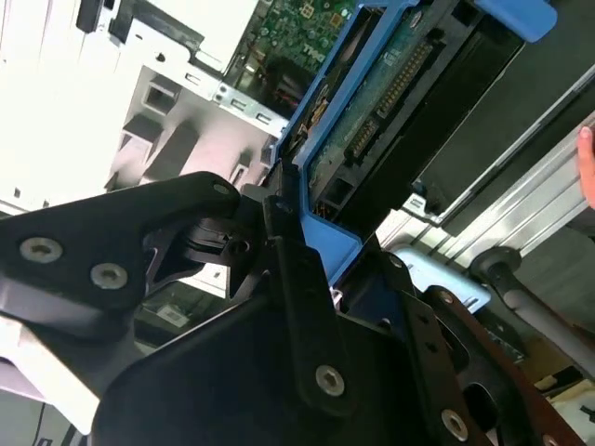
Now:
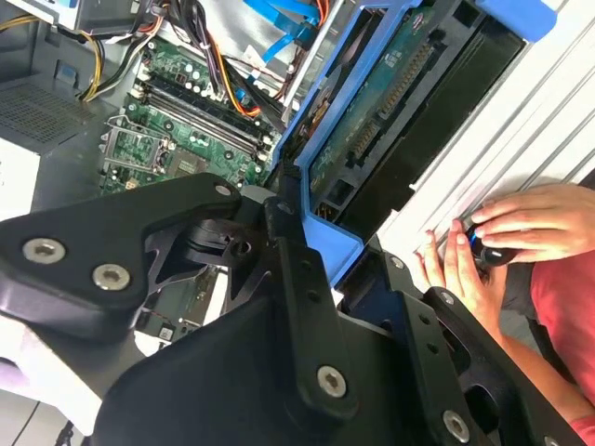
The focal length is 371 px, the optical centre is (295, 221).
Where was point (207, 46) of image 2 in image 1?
out of view
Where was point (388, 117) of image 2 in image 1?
moved
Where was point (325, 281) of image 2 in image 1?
on the gripper
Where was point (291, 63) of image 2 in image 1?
out of view
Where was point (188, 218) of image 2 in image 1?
on the gripper
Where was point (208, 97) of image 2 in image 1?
out of view
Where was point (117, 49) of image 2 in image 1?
out of view
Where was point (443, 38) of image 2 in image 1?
moved
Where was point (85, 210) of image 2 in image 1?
on the gripper
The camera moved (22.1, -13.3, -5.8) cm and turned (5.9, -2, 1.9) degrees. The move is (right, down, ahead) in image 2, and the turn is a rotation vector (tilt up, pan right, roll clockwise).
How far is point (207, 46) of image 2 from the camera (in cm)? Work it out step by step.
In image 1: out of view, so can't triangulate
Estimated depth ≈ 32.8 cm
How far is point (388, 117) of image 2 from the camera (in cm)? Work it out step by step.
In image 1: it moved, so can't triangulate
Estimated depth ≈ 11.4 cm
